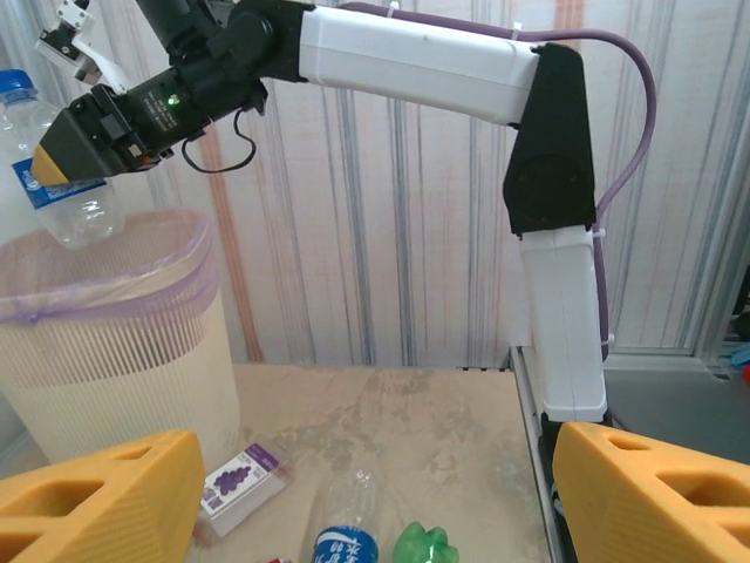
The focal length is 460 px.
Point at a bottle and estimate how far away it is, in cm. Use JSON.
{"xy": [347, 540], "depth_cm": 42.3}
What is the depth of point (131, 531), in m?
0.069
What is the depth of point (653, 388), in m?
0.672
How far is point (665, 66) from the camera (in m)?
0.580
